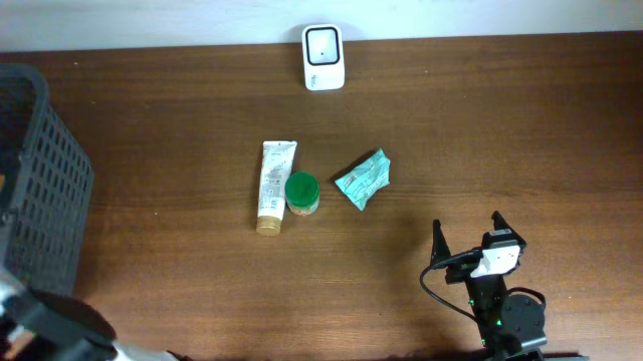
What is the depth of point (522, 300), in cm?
60.7
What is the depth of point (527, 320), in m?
0.595
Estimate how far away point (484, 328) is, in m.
0.672
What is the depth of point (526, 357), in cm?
65.1
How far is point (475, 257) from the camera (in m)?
0.701
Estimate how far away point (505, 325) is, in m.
0.593
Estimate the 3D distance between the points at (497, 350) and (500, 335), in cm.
9.6
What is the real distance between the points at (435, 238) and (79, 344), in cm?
53.0
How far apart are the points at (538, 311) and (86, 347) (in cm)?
54.0
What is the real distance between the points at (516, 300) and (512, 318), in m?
0.025
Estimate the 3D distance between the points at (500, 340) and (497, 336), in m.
0.010
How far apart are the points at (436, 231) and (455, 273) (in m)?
0.082
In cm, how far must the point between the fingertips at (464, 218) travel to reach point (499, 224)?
5.6
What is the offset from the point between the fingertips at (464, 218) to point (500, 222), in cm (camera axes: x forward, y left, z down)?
-2.3, -5.2, 0.5
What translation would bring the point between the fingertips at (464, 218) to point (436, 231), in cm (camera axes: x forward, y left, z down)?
-1.7, 5.1, 2.0
